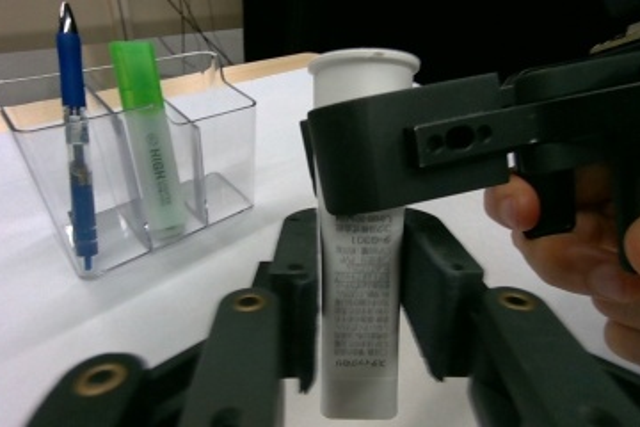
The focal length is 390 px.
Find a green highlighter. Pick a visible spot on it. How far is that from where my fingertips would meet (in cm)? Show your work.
Where the fingertips would meet: pixel (359, 239), depth ~ 11.4 cm
Green highlighter: pixel (134, 61), depth ~ 22.6 cm
Forward = object depth - fingertip depth = 22.6 - 11.4 = 11.2 cm
Right of the fingertips ~ -12.3 cm
Down from the fingertips ~ -9.7 cm
Straight-line distance = sqrt(forward**2 + right**2 + down**2) = sqrt(11.2**2 + (-12.3)**2 + (-9.7)**2) = 19.3 cm
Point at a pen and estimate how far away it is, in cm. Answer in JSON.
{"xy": [68, 40], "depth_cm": 20.6}
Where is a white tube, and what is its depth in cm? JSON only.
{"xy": [356, 73], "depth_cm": 8.4}
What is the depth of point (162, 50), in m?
1.82
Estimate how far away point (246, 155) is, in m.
0.27
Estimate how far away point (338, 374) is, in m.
0.09
